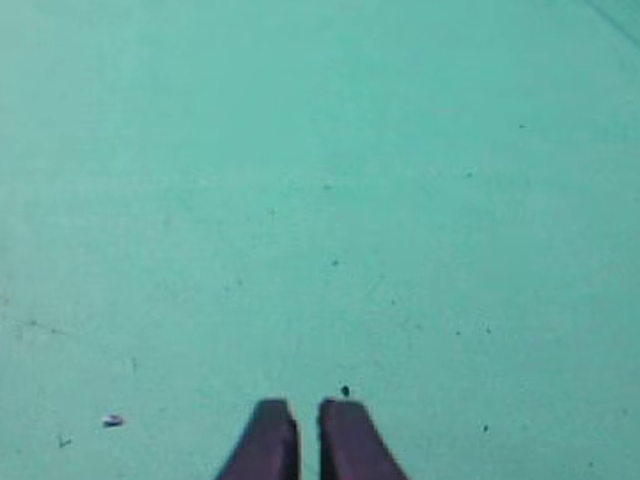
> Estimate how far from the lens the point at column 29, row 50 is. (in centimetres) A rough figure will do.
Its depth is about 45 centimetres.
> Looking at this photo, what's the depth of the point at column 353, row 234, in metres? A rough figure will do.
Somewhere near 0.35 metres.
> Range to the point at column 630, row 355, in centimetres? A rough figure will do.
About 30 centimetres.
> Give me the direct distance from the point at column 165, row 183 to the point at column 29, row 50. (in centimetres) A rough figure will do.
Looks like 14 centimetres.
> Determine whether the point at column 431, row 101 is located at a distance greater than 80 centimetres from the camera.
No.
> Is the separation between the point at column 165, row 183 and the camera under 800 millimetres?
Yes.
